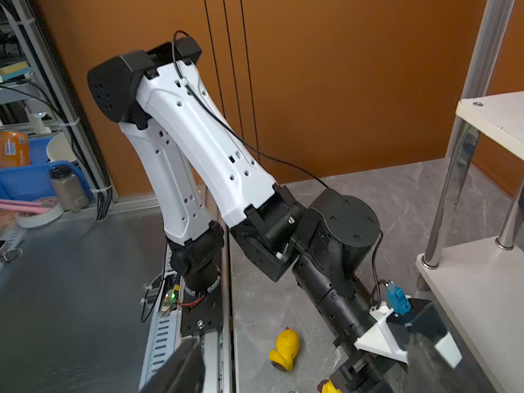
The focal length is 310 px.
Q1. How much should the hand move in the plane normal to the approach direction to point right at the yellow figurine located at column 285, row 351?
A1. left by 2.5 centimetres / down by 35.6 centimetres

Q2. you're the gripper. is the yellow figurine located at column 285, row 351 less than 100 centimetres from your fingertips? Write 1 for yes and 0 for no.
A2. 1

